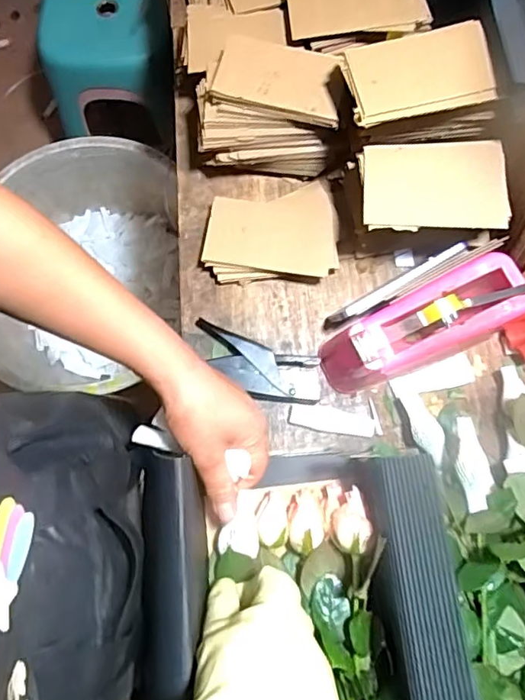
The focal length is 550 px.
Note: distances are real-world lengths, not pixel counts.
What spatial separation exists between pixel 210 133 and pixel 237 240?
12.7 cm

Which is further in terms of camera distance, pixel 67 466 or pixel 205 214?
pixel 205 214

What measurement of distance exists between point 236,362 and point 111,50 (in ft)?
2.776

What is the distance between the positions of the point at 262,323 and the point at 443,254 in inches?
8.37

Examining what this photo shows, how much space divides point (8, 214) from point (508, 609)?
21.66 inches

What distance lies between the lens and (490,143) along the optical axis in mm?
542

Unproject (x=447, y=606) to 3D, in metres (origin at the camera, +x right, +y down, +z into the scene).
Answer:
(0.123, 0.165, 0.413)

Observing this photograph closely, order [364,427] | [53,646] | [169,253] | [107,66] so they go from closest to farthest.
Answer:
[53,646] < [364,427] < [107,66] < [169,253]

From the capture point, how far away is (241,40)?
1.897ft

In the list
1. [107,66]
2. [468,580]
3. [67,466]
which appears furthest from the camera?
[107,66]

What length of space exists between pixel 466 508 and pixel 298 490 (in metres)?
0.153

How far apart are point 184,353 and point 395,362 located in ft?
0.799

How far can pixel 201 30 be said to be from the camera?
0.600m

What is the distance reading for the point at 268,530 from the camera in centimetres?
49.4

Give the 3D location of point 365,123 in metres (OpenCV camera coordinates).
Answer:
(0.097, -0.217, 0.492)

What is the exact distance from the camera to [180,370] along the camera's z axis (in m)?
0.428

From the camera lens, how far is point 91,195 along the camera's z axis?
1.323m

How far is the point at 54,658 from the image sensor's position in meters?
0.348

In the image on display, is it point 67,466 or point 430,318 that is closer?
point 67,466

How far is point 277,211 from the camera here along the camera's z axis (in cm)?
62.8

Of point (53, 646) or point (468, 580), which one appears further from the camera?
point (468, 580)

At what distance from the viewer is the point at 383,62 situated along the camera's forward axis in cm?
49.5

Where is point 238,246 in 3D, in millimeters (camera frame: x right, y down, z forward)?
(-28, -125, 621)
